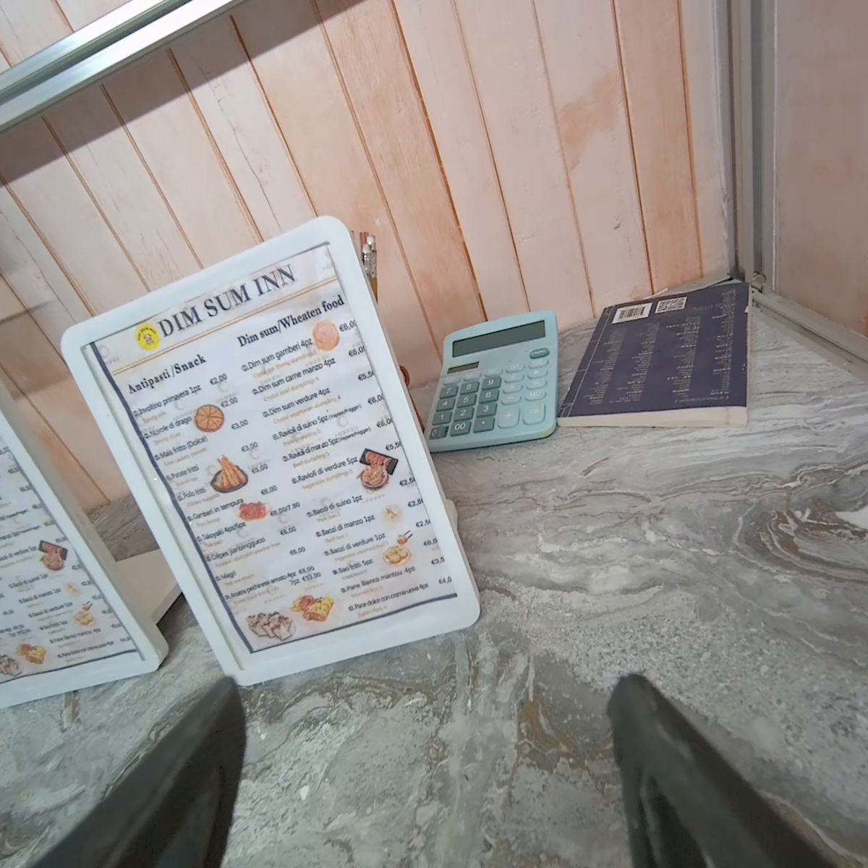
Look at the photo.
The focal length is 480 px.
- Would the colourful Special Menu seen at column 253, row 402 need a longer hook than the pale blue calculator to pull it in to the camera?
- No.
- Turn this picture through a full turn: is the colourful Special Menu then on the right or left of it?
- Left.
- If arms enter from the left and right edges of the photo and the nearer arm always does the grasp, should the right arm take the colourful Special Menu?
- No.
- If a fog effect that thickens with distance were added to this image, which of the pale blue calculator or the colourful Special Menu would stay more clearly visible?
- The colourful Special Menu.
